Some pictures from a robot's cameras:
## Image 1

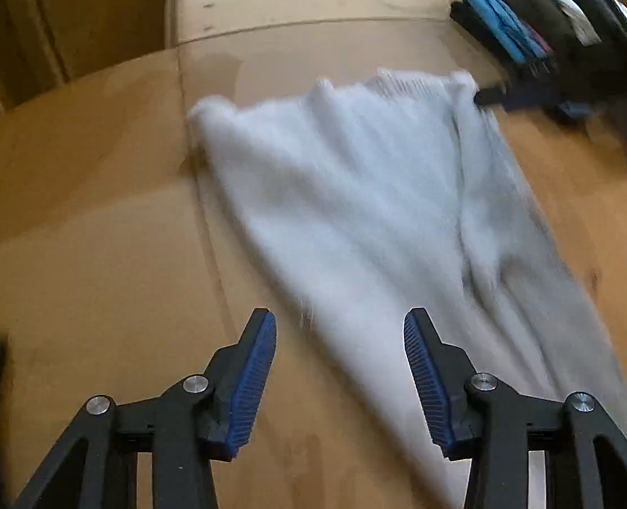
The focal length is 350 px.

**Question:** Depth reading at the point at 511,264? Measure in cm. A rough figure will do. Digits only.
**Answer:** 26

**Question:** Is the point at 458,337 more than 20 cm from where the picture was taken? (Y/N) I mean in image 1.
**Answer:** Y

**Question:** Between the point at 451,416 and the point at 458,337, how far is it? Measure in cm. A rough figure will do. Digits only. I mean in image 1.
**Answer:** 19

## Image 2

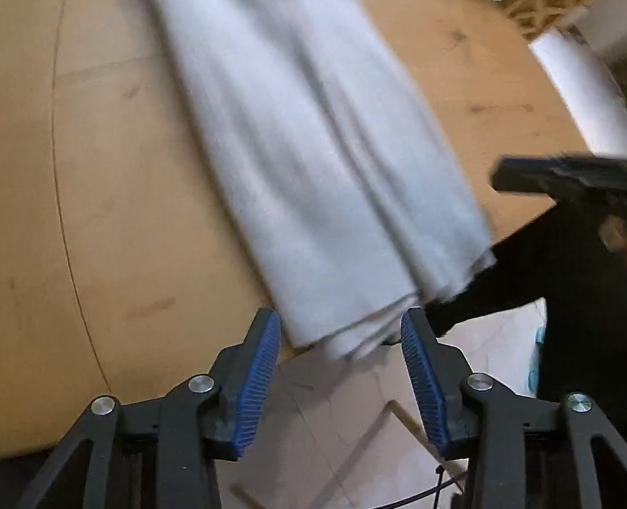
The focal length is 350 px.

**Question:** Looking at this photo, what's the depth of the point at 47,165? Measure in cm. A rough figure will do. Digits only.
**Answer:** 15

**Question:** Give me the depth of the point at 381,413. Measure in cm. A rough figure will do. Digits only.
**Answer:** 86

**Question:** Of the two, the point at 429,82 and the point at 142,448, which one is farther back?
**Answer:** point at 429,82

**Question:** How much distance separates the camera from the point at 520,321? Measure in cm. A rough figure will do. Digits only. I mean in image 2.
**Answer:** 111

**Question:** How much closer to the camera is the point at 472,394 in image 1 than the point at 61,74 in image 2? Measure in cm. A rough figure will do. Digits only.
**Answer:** 9

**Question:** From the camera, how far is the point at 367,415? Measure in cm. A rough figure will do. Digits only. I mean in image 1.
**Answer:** 23

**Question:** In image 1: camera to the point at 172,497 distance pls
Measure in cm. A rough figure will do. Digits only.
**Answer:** 5

